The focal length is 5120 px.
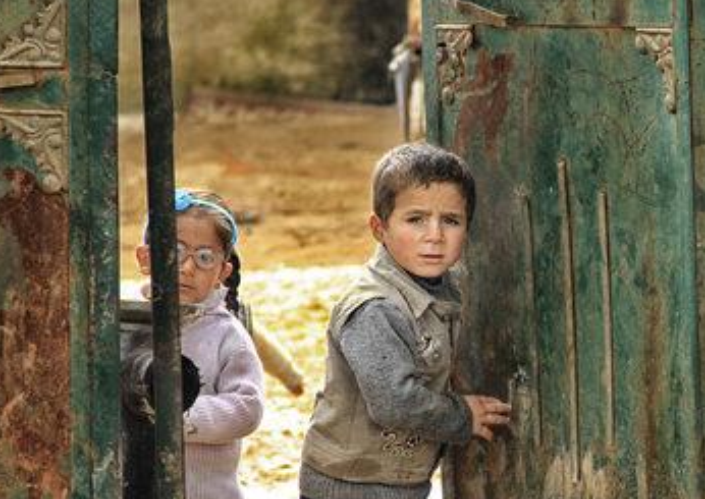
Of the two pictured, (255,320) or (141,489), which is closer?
(141,489)

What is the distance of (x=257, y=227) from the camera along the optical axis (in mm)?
31329

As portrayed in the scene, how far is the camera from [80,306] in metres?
10.2

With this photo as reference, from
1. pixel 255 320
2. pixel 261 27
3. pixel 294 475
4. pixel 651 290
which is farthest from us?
pixel 261 27

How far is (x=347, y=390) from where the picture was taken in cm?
1101

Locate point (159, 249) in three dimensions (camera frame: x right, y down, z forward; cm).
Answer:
(-39, 0, 1038)

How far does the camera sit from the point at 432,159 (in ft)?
35.3

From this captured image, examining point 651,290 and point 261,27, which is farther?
point 261,27

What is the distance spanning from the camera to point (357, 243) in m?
29.9

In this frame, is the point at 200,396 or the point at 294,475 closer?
the point at 200,396

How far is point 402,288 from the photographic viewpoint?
10828 mm

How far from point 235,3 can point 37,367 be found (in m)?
27.4

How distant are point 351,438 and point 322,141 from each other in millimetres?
24371

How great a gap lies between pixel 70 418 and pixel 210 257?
4.43 ft

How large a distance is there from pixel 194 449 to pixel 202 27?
26.1m

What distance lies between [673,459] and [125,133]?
80.9 ft

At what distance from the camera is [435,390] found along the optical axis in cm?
1090

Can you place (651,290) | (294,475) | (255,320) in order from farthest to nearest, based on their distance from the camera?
(255,320), (294,475), (651,290)

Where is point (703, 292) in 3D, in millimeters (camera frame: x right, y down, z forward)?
(700, 85, 10194)

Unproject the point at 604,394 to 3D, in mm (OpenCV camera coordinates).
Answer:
(527, 303, 10725)

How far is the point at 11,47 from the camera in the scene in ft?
33.0

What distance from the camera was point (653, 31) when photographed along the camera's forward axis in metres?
10.3

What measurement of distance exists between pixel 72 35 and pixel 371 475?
1.42m
